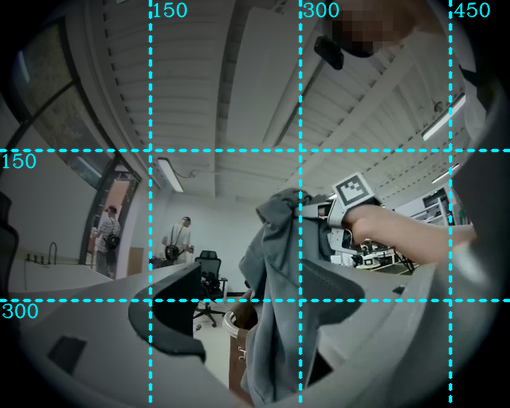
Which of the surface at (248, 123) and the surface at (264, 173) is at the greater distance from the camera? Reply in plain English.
Between the surface at (248, 123) and the surface at (264, 173), the more distant from the lens is the surface at (264, 173).
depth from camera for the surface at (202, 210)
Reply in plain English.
The surface at (202, 210) sits 3.36 m from the camera.
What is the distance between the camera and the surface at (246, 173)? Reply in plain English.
The surface at (246, 173) lies at roughly 2.72 m from the camera.
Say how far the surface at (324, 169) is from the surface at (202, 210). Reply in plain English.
The Euclidean distance from the surface at (324, 169) to the surface at (202, 210) measures 3.36 m.
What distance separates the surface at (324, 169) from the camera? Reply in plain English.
From the viewpoint of this photo, the surface at (324, 169) is 2.45 m away.
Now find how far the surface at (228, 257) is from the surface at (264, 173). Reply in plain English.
A straight line from the surface at (264, 173) to the surface at (228, 257) would be 2.44 m long.
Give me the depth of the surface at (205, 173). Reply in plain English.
By my estimate, the surface at (205, 173) is 2.58 m from the camera.
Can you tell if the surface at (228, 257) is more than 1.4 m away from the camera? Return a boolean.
True
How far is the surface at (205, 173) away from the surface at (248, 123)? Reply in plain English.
A straight line from the surface at (205, 173) to the surface at (248, 123) would be 1.68 m long.
